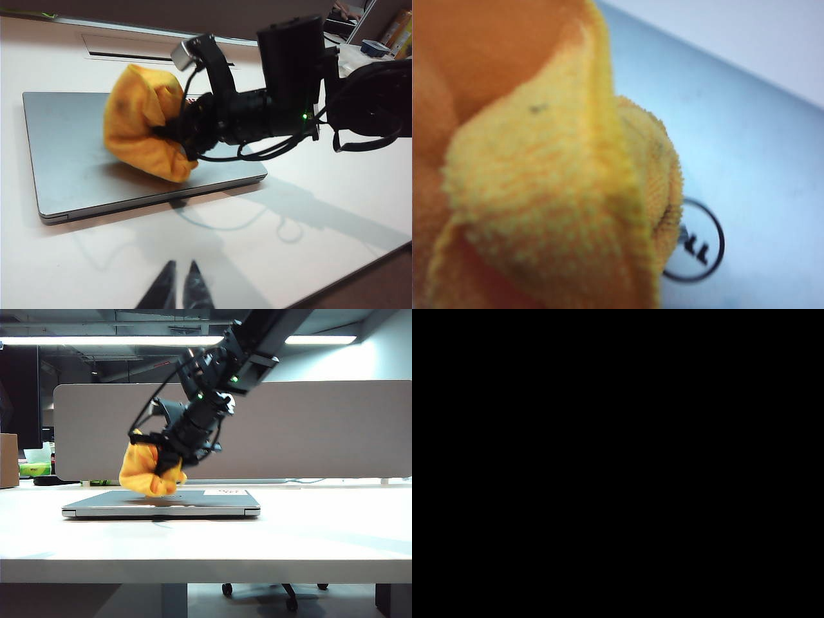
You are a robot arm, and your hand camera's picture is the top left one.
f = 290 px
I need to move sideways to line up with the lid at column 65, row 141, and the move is 0.19m left.
